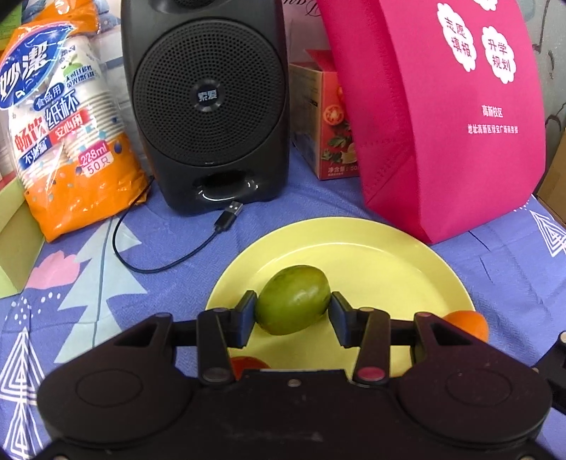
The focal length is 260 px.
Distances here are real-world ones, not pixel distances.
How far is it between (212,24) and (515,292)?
0.33 metres

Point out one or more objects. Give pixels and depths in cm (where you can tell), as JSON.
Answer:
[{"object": "blue patterned cloth", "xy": [106, 276], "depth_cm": 18.7}, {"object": "red fruit", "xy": [247, 364]}, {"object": "large pink tote bag", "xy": [441, 116], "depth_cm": 15.9}, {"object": "round yellow plate", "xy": [370, 254], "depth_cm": 20.3}, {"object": "black speaker", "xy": [209, 102], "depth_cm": 17.2}, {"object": "orange", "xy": [471, 324], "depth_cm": 12.6}]

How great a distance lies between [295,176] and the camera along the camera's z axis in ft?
0.90

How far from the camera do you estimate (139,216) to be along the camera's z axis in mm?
238

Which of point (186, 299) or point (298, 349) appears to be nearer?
point (298, 349)

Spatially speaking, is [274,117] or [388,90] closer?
[388,90]

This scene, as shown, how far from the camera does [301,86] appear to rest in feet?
0.81

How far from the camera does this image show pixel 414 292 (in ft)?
0.59

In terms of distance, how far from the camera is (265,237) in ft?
0.63

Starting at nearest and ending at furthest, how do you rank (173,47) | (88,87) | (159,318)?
(159,318) → (173,47) → (88,87)

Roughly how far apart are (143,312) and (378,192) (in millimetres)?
208

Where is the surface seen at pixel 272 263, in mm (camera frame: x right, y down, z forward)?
(-15, 22, 193)

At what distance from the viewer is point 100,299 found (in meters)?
0.17

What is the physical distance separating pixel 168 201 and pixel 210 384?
206mm

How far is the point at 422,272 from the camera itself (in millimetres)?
187

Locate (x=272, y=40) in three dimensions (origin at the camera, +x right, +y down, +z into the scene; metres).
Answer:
(-0.015, -0.143, 0.157)

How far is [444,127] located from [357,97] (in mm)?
73

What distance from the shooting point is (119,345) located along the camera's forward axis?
0.07 metres
